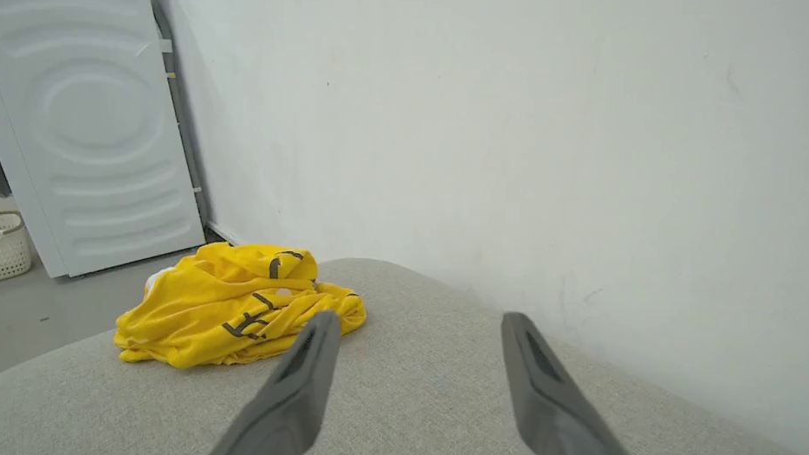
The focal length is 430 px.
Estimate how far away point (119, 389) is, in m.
0.332
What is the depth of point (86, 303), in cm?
126.8
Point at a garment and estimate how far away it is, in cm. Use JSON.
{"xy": [229, 304], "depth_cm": 35.7}
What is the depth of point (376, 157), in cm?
73.9
